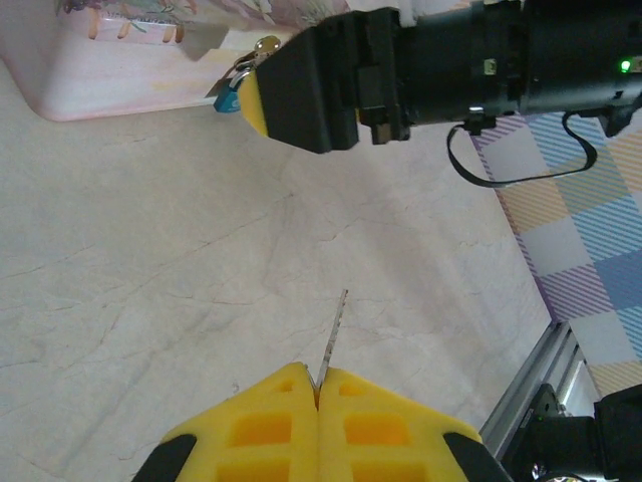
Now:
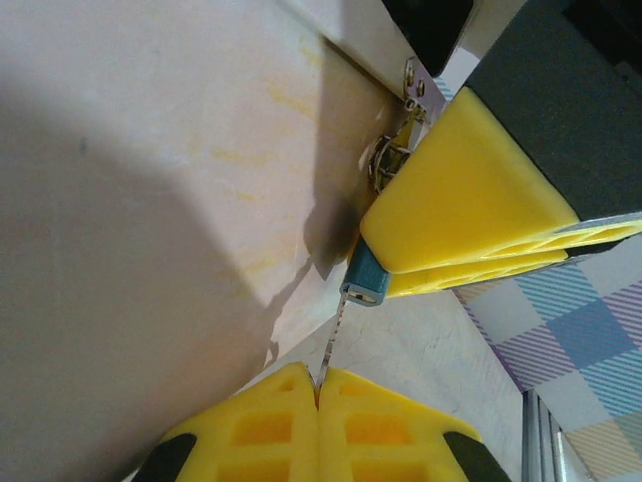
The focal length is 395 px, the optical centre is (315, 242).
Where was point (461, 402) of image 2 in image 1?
[484, 292]
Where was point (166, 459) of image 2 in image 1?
on the gripper
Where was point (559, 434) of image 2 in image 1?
[580, 362]
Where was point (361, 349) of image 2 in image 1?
[403, 219]
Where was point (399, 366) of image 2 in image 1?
[433, 243]
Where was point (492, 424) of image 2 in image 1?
[508, 320]
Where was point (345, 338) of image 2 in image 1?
[392, 206]
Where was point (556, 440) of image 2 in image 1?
[574, 364]
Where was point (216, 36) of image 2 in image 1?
out of view
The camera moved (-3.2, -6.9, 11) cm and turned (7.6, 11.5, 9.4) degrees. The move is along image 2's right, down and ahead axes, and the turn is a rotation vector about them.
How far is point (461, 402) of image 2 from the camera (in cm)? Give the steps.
In image 1: (484, 292)
Lens distortion: small
With the camera's turn undone = (484, 292) rotated by (-7.6, -11.5, -9.4) degrees = (409, 320)
Disparity in y = 320 − 402 = -82 px
Pixels from centre = 320 − 242 = 78 px
Depth = (focal length × move down − pixels from centre × move ahead) ÷ disparity = (395 × (-6.9) − 78 × 11) ÷ (-82) = (-2725.5 − 858) ÷ (-82) = -3583.5 ÷ (-82) = 43.7 cm
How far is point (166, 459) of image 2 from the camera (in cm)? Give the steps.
In image 1: it moves with the camera, so can't triangulate
Estimated depth ≈ 5.8 cm
